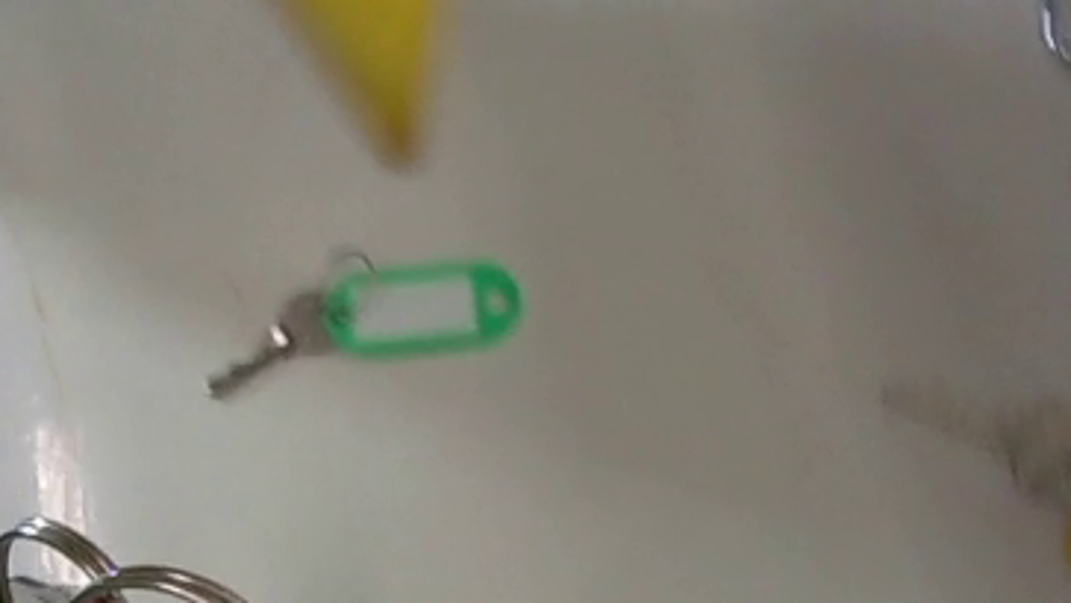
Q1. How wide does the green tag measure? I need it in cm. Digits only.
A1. 2.3

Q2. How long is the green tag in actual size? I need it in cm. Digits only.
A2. 4.9

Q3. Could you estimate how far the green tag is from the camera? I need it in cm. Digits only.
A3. 29.0

